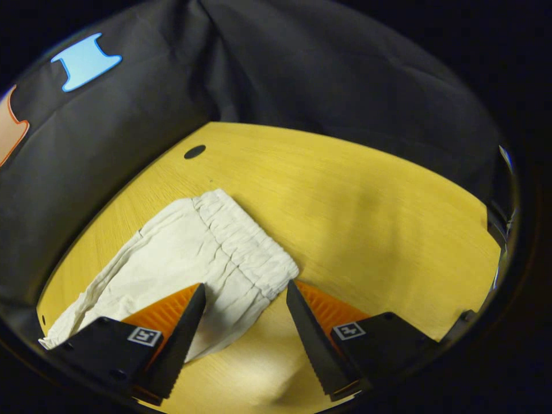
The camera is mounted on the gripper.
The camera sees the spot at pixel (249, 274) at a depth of 14.2 centimetres.
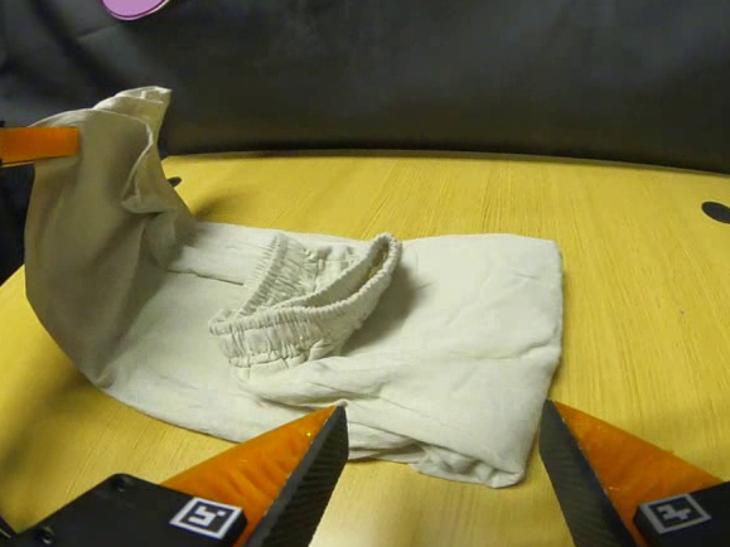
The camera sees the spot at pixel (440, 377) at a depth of 22.3 centimetres.
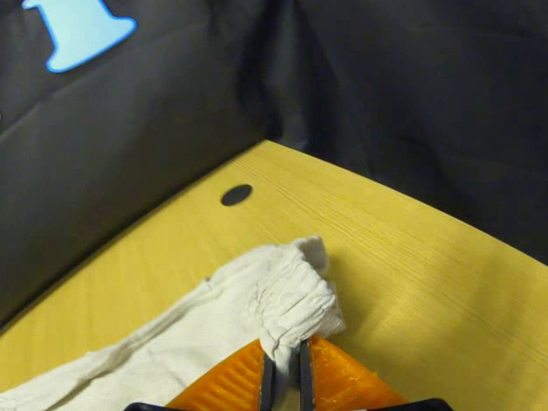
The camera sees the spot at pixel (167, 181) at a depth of 48.8 centimetres.
